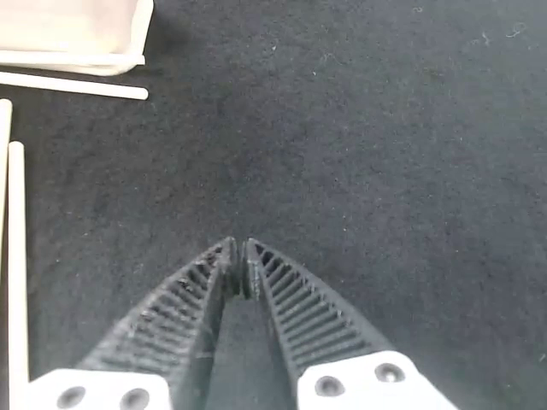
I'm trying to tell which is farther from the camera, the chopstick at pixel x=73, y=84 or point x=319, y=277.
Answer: chopstick at pixel x=73, y=84
